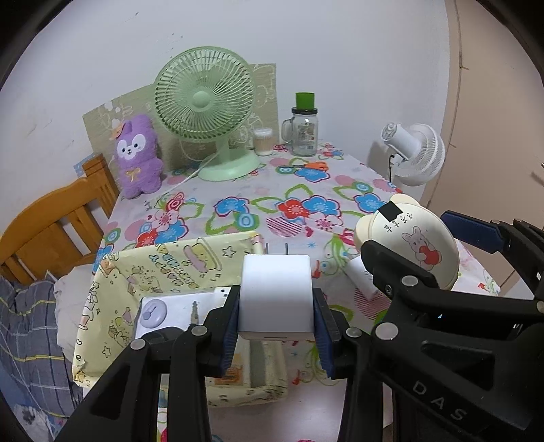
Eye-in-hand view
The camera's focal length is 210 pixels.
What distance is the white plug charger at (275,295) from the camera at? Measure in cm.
10.2 cm
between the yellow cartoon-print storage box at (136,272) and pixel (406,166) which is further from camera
pixel (406,166)
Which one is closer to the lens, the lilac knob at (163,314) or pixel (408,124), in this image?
the lilac knob at (163,314)
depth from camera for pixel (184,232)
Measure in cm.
36.0 cm
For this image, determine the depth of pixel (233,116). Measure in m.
0.367 m
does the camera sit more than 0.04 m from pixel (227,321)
yes
